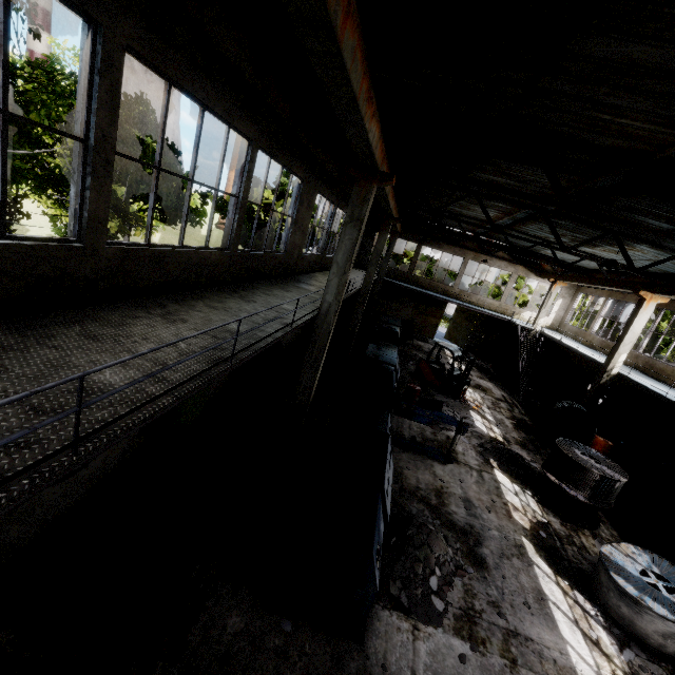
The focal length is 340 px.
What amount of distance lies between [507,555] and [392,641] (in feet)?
14.0

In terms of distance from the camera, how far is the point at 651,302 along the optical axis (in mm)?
15133

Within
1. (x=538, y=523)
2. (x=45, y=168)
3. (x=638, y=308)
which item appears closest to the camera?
(x=538, y=523)

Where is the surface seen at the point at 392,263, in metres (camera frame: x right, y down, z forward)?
(5.42, -7.28, 33.06)

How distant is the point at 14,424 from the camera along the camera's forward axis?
2.60 meters

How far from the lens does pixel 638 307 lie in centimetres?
1545

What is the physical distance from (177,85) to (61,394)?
5.13m

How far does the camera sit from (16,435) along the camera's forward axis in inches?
79.0

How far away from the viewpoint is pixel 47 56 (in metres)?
8.39

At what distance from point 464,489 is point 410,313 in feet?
70.1

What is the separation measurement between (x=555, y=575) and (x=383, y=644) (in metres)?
5.31

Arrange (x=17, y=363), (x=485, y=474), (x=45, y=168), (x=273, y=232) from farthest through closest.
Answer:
(x=273, y=232) → (x=45, y=168) → (x=485, y=474) → (x=17, y=363)

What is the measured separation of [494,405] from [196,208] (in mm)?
25850

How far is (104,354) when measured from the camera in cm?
394

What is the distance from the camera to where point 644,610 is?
23.0ft

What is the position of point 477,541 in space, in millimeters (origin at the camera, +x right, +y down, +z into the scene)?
(3558, 5197, 8594)

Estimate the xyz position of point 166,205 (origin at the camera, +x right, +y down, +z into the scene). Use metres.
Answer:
(-8.13, -6.28, 16.02)

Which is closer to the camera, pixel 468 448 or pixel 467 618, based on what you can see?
pixel 467 618

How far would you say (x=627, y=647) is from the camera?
23.0 feet

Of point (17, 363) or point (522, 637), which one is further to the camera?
point (522, 637)

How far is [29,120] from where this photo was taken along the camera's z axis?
3684 millimetres

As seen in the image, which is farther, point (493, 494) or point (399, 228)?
point (399, 228)

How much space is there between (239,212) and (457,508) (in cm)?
994
